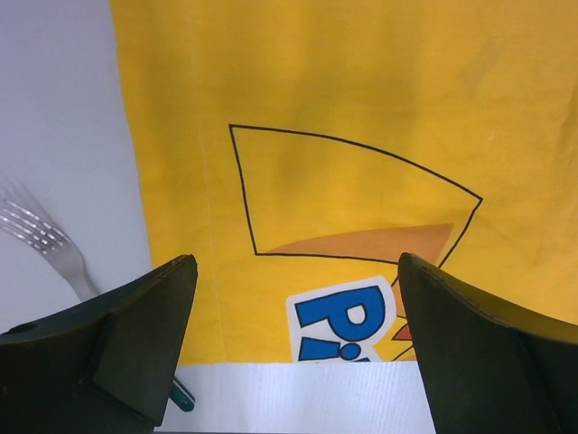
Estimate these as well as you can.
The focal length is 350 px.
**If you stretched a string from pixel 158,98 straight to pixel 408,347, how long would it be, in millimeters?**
258 mm.

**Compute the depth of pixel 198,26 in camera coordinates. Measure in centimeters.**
19 cm.

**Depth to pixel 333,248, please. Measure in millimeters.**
246 mm.

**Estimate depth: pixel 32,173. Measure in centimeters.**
22 cm.

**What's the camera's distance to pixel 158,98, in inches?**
8 in.

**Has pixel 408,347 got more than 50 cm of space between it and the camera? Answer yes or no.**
No.

